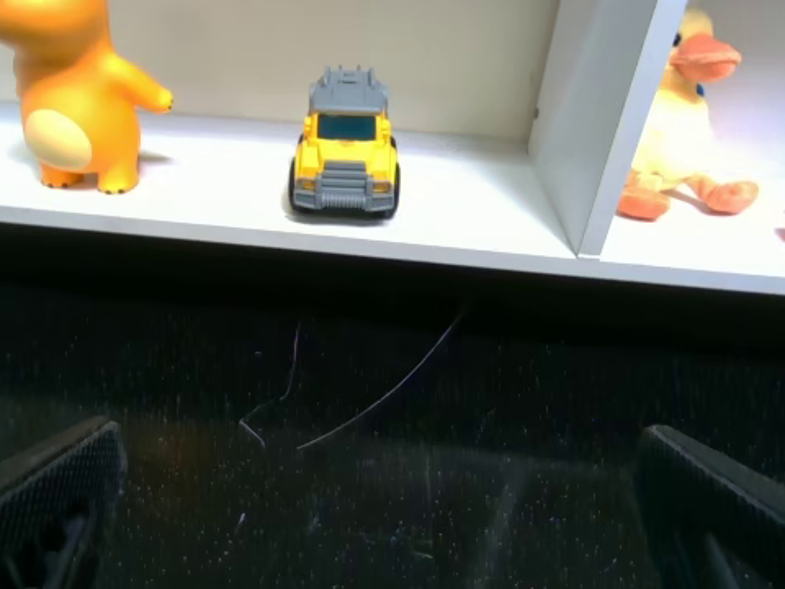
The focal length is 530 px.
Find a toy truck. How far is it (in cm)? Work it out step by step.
Pixel: (344, 164)
Edges: (301, 137), (394, 145)
Apparent span = √((394 − 301)² + (145 − 137)²) = 93 px
Actual span ≈ 5.2 cm
Distance = focal length × actual span ÷ apparent span = 530 × 5.2 ÷ 93 = 29.6 cm
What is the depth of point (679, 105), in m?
0.329
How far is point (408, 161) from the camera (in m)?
0.397
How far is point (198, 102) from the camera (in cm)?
46.3
